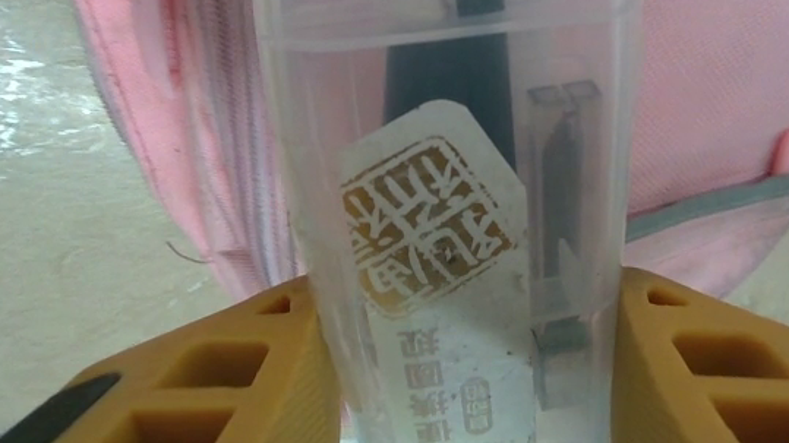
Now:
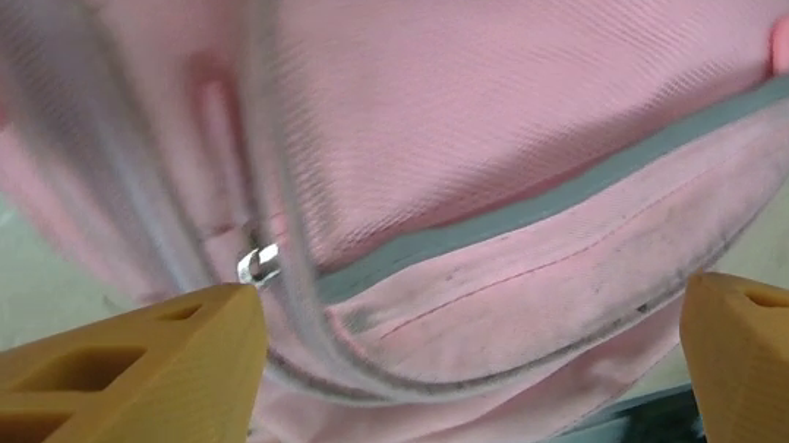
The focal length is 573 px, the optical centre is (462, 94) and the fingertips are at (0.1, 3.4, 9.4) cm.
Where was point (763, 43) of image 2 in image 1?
[772, 146]
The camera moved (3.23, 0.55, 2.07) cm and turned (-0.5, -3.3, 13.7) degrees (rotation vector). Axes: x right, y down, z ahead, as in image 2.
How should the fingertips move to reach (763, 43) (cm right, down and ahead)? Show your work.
Same point in image 1: (772, 146)
Lens distortion: small
With the camera's turn undone = (772, 146) rotated by (0.5, 3.3, -13.7) degrees = (819, 61)
Shift in x = 819 - 763 = 56 px
Pixels from centre = 819 - 462 = 357 px
Depth = (focal length × move right - pixels from centre × move ahead) / shift = (573 × 3.23 - 357 × 2.07) / 56 = (1850.79 - 738.99) / 56 = 1111.8 / 56 = 19.9 cm
Right of the camera = (x - centre x) × depth / focal length = (763 - 462) × 19.9 / 573 = 10.5 cm
Down from the camera = (y - centre y) × depth / focal length = (43 - 94) × 19.9 / 573 = -1.8 cm
From the fingertips = (right, down, depth) - fingertips = (10.5, -1.8, 19.9) - (0.1, 3.4, 9.4) = (10.4, -5.2, 10.5) cm
Between the fingers? no
